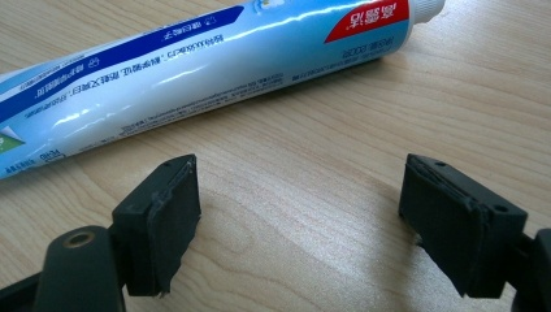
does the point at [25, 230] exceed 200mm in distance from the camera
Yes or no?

no

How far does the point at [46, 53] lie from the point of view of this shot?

The point at [46, 53] appears at a camera distance of 149mm.

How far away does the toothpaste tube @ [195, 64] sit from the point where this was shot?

Looking through the camera, the toothpaste tube @ [195, 64] is about 106mm away.

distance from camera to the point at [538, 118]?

The point at [538, 118] has a depth from the camera of 126mm.

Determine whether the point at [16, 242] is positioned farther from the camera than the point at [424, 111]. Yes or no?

no

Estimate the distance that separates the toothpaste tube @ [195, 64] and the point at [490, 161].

The vector from the toothpaste tube @ [195, 64] to the point at [490, 161] has a length of 125mm.

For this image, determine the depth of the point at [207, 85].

The distance from the camera to the point at [207, 85] is 109mm.

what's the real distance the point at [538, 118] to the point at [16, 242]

The 3D distance between the point at [538, 118] and the point at [16, 242] comes to 219mm.

